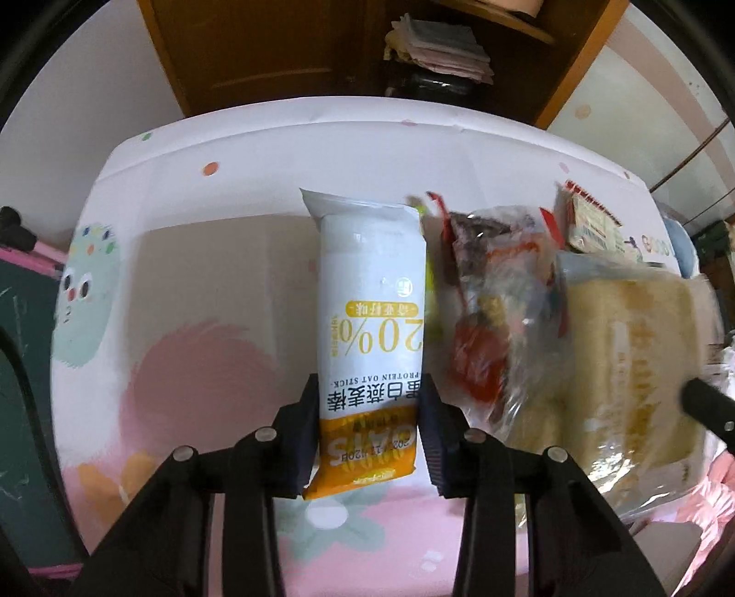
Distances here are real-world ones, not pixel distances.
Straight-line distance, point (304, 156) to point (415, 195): 3.0 inches.
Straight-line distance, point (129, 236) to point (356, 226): 6.7 inches.
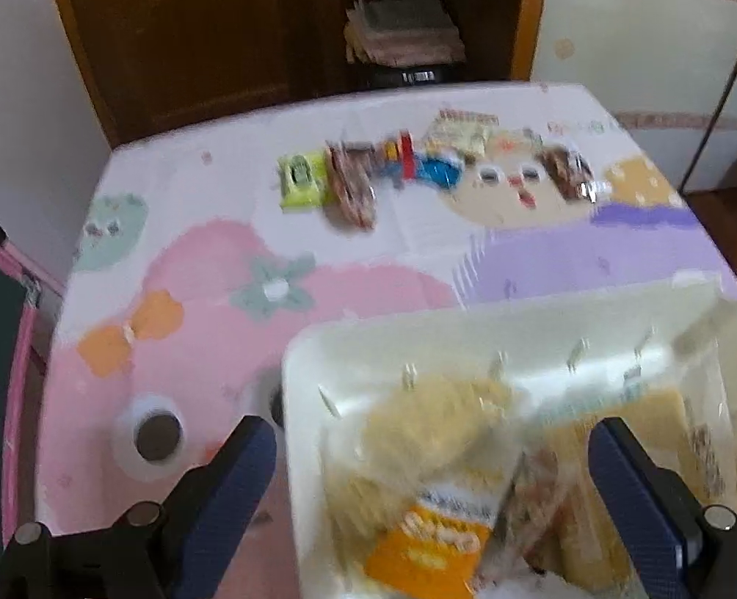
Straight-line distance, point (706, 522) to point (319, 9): 60.4 inches.
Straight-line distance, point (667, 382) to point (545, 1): 34.2 inches.
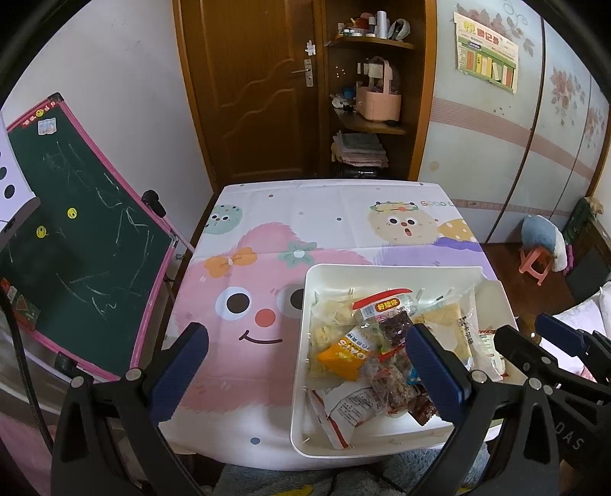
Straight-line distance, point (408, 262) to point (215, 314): 14.4 inches.
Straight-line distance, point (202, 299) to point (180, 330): 2.8 inches.
